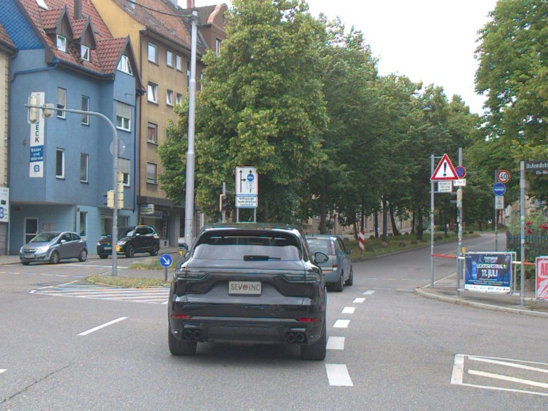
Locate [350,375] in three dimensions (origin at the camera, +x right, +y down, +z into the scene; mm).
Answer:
(854, 1802, 9327)

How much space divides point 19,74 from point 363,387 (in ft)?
134

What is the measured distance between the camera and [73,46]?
158 feet

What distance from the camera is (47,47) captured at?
45146mm

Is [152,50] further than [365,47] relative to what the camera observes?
Yes

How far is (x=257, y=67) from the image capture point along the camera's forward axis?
1399 inches

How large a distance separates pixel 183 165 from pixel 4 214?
507 inches

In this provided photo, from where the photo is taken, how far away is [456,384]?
8.88 m

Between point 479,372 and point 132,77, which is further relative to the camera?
point 132,77

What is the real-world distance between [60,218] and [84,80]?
793 centimetres

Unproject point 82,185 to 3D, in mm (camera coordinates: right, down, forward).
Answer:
(-11246, -1122, 48226)

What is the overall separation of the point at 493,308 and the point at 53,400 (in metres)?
14.0

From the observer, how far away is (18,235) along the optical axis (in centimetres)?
4806

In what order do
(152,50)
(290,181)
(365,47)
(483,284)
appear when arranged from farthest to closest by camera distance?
(152,50), (365,47), (290,181), (483,284)

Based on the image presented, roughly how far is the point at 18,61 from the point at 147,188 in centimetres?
1329

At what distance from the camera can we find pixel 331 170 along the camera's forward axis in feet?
128

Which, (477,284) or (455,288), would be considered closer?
(477,284)

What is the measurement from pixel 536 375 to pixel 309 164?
25760 mm

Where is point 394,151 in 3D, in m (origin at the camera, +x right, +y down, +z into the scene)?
(6.19, -2.65, 43.46)

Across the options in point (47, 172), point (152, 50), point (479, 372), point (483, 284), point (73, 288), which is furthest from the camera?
point (152, 50)

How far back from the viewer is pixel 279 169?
114ft

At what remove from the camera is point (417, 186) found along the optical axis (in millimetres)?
55162

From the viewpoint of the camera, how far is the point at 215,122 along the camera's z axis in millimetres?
35302
